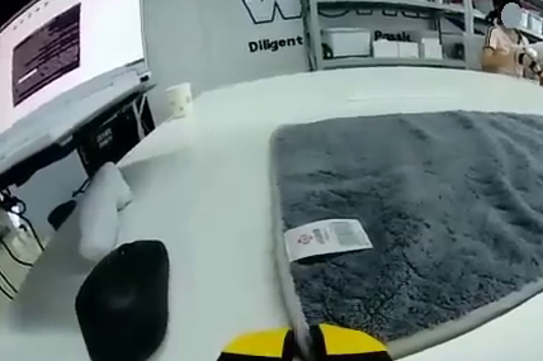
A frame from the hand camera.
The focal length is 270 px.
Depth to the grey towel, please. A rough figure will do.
Roughly 18 cm
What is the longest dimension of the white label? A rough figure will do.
Roughly 5 cm
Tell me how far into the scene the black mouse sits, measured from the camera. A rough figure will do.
Roughly 12 cm
